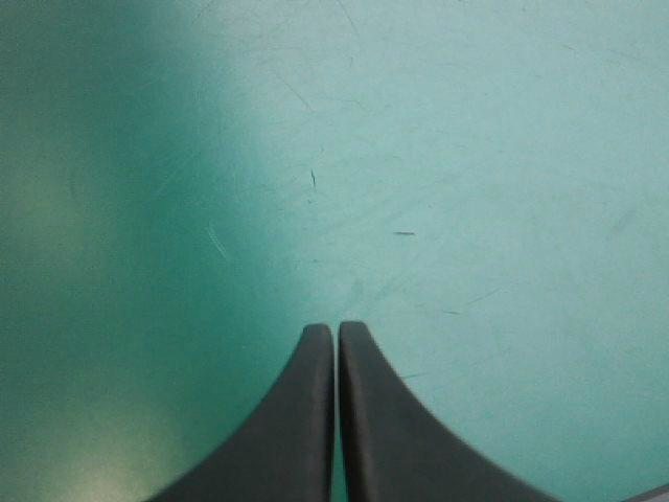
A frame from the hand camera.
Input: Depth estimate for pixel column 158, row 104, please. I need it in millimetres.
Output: approximately 261 millimetres
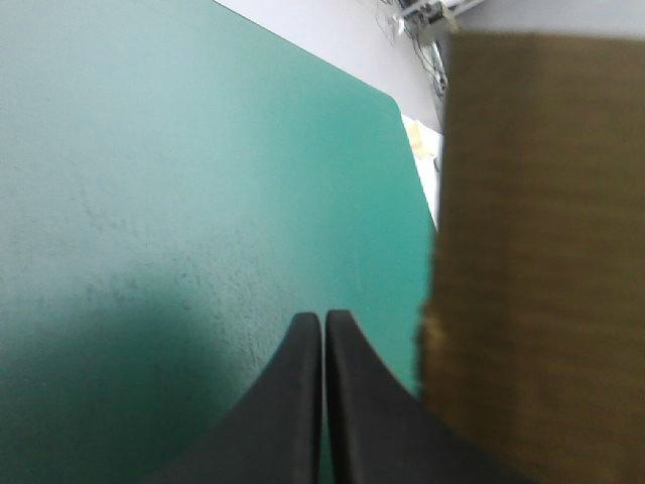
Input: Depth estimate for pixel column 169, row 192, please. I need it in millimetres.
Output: approximately 416 millimetres
